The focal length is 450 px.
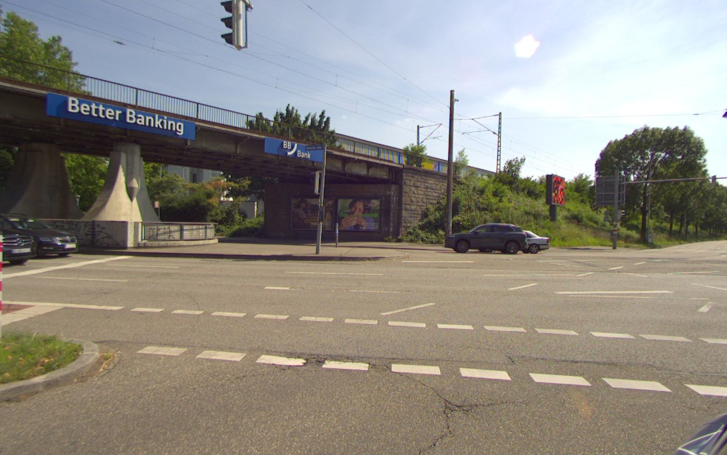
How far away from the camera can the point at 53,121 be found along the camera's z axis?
1884cm

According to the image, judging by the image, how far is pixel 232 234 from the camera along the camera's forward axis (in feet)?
127

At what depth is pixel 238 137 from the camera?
25883mm

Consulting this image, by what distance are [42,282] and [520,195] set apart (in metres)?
46.7

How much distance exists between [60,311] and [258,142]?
21.8 m

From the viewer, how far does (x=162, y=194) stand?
41.2 meters

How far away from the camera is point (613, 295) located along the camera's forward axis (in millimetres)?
9887

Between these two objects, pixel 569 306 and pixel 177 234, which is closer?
pixel 569 306

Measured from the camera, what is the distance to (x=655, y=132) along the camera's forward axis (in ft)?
168

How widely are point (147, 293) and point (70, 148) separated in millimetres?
20840

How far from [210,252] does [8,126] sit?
11.4m

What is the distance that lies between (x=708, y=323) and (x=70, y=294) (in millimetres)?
10891

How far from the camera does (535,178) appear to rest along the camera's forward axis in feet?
185

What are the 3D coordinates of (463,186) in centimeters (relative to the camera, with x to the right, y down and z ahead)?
(941, -370, 4301)

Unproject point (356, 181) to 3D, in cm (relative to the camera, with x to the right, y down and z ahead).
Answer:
(-63, -388, 3871)

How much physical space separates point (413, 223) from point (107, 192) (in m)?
25.0

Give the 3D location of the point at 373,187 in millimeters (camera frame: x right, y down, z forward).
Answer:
(739, -3166, 37198)

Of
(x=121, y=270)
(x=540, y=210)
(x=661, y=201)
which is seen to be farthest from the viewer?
(x=661, y=201)

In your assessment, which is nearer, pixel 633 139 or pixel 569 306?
pixel 569 306

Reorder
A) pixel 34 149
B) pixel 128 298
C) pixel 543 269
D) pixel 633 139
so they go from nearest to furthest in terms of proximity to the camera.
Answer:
pixel 128 298 < pixel 543 269 < pixel 34 149 < pixel 633 139

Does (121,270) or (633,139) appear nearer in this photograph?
(121,270)

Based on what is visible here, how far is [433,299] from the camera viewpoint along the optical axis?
28.7ft

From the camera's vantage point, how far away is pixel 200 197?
132 ft
